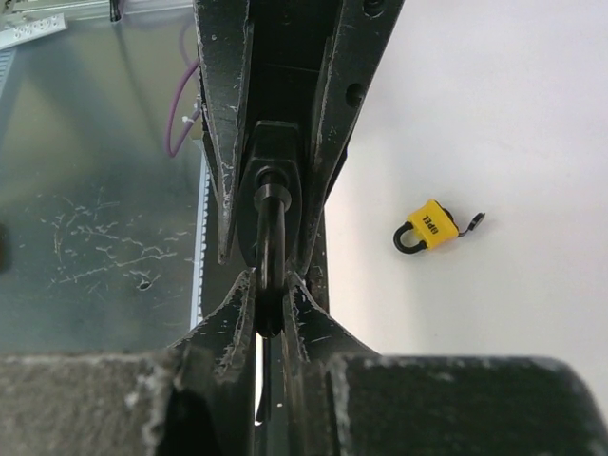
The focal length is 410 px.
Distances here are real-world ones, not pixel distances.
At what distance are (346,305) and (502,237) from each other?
7.52 inches

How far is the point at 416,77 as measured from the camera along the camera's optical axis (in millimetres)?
574

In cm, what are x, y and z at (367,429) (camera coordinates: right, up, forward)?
(0.5, -1.6, 3.3)

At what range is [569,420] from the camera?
0.032 metres

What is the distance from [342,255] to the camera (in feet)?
1.544

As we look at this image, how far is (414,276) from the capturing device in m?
0.457

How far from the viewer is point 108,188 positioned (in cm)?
51.8

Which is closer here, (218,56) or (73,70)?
(218,56)

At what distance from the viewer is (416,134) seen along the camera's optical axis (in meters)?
0.535

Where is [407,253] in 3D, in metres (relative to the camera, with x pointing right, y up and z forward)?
(0.112, -0.028, 0.461)

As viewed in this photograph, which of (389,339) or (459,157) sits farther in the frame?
(459,157)

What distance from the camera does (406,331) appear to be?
433 mm

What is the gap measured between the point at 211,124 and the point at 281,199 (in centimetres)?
4.8

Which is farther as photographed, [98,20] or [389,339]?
[98,20]

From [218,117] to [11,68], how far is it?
670mm

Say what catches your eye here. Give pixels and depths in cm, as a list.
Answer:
- small yellow padlock (428, 227): 45.6 cm

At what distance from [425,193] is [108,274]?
0.388 meters

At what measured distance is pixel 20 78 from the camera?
610 millimetres
